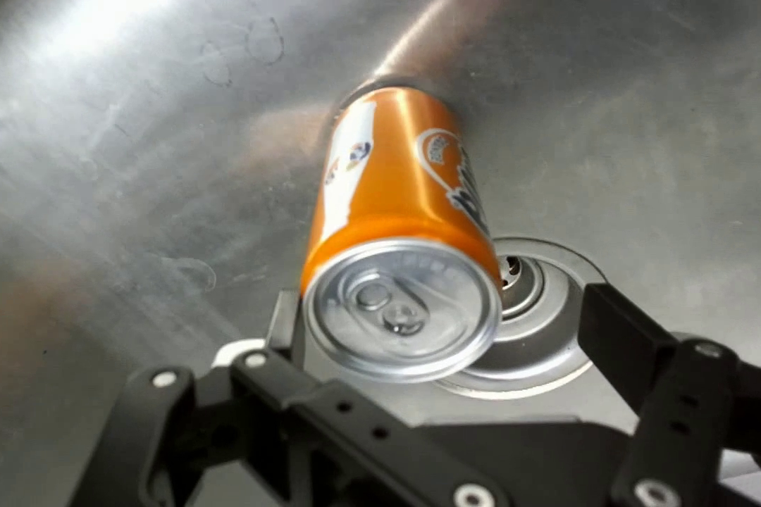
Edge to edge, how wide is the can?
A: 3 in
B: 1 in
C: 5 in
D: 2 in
D
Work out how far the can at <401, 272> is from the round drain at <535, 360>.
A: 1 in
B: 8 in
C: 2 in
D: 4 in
B
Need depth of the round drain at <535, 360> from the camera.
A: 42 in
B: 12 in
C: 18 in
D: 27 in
B
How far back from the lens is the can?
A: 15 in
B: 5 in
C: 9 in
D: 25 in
B
